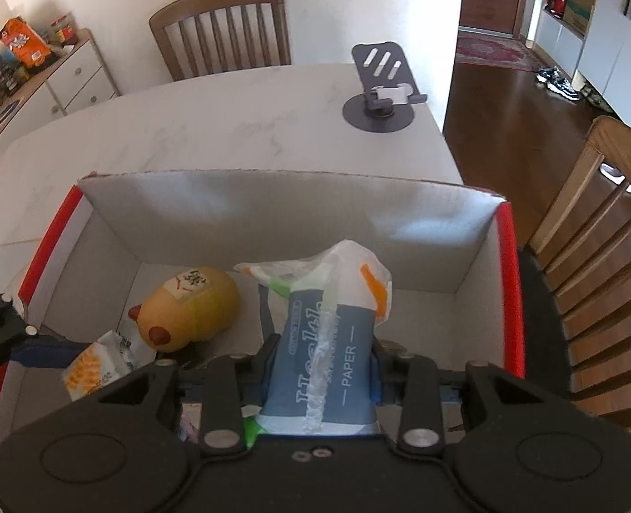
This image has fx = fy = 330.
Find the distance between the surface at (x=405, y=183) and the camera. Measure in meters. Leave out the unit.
0.160
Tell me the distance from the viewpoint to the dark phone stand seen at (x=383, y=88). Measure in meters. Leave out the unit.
0.308
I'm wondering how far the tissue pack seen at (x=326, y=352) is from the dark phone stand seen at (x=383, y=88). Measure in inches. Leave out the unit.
11.5
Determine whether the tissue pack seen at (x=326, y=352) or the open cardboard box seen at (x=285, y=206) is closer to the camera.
tissue pack
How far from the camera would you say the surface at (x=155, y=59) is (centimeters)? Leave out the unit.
100.4
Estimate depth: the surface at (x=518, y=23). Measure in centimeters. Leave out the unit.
192.0
